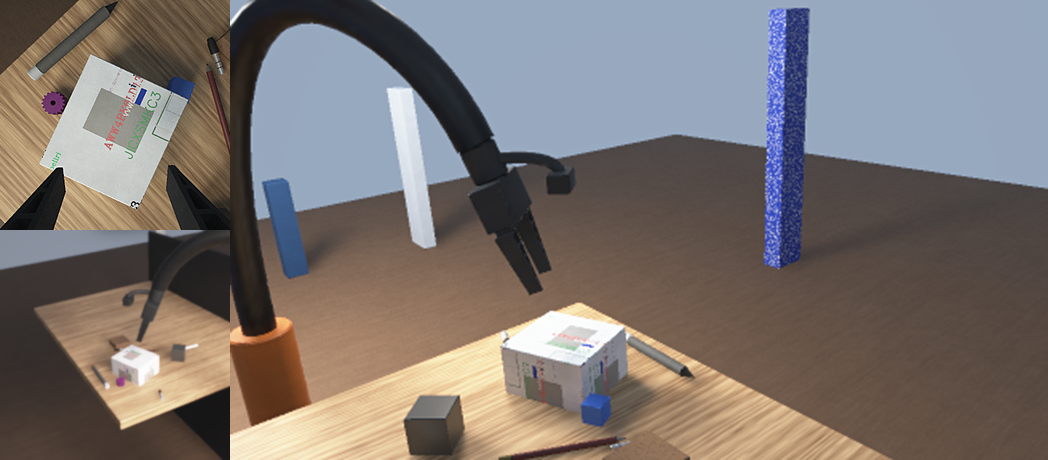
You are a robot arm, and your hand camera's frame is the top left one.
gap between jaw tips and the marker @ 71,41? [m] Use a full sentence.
The marker @ 71,41 is located 0.194 m from the end effector's fingertips.
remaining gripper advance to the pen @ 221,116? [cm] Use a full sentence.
In the gripper's forward direction, the gap from the tips to the pen @ 221,116 measures 14.1 cm.
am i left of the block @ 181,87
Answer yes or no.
yes
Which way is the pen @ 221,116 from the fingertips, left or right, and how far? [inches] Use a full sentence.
The lateral shift required before the jaws line up with the pen @ 221,116 is 5.6 in to the right.
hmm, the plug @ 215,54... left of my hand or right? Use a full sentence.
Compared with the jaws, the plug @ 215,54 is off to the right.
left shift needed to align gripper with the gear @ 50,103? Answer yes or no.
yes
